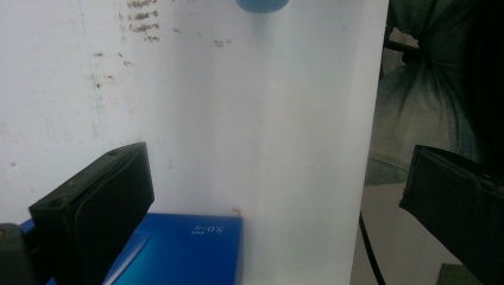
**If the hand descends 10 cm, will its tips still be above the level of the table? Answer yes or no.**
Yes

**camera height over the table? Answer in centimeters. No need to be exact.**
27

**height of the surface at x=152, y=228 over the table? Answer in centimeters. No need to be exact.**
3

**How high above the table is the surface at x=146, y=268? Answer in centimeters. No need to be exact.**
9

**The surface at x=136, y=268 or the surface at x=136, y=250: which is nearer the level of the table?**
surface at x=136, y=250

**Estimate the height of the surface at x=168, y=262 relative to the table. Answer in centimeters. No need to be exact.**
8

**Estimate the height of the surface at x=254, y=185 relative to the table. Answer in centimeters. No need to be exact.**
0

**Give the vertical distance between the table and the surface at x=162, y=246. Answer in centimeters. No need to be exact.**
6

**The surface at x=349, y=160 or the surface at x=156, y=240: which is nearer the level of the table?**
surface at x=349, y=160

